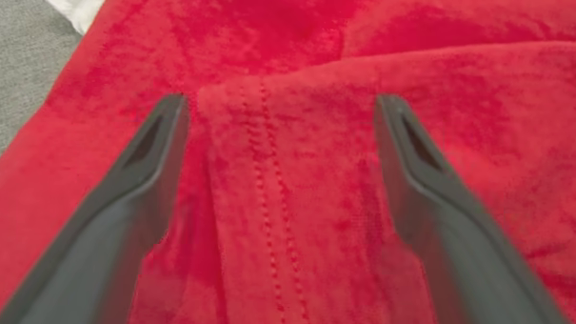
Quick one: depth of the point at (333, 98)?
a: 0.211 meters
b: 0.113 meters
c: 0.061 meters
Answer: b
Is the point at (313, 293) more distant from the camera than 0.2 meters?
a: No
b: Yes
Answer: a
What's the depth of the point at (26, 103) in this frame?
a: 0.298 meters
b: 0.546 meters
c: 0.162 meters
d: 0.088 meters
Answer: c
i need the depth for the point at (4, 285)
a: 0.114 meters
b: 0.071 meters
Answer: a
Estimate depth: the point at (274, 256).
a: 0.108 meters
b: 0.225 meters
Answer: a
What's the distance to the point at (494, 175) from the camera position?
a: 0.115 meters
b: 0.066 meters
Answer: a
